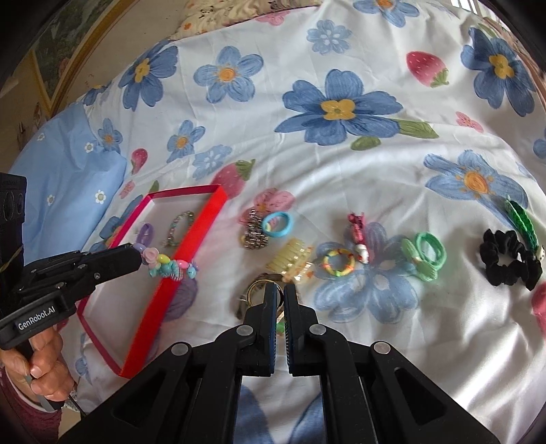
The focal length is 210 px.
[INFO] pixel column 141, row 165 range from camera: 593 mm
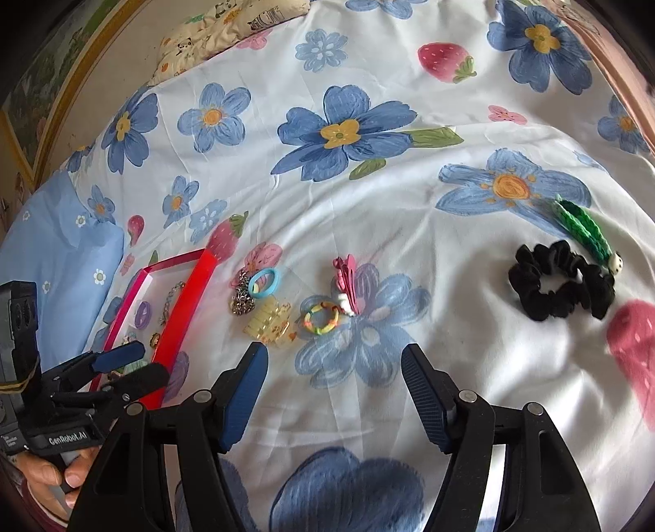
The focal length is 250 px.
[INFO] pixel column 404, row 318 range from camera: 172 mm
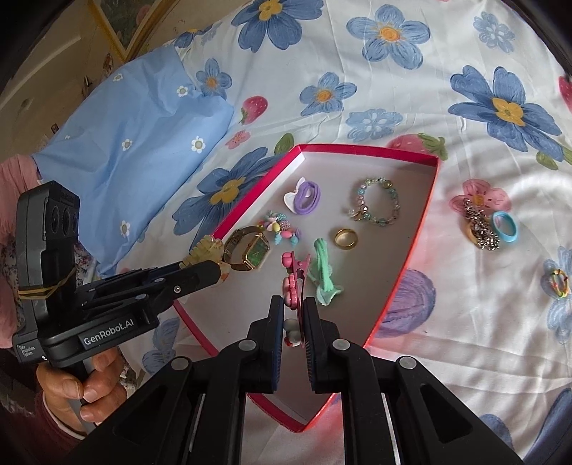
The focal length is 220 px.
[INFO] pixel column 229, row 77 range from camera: 518 mm
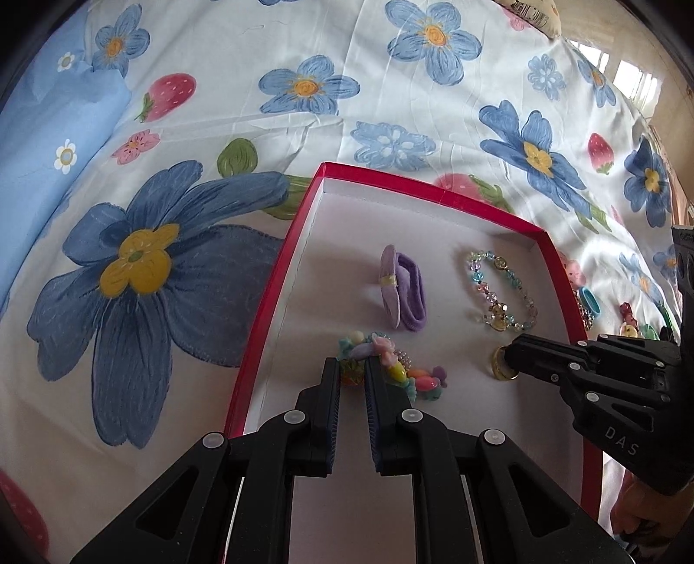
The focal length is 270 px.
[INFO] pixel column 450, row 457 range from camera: 59 mm
